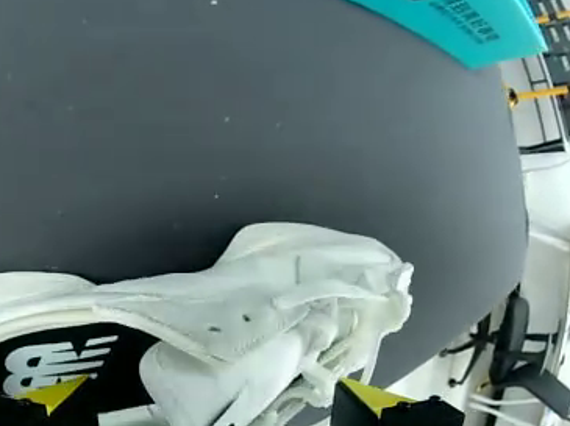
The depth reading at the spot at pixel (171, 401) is 71 mm.
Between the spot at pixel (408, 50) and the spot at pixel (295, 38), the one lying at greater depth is the spot at pixel (408, 50).
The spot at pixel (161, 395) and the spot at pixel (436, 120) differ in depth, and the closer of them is the spot at pixel (161, 395).
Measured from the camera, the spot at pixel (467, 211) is 397 mm away.
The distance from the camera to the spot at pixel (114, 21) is 171 mm.
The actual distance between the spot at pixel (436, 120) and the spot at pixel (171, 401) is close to 398 mm.
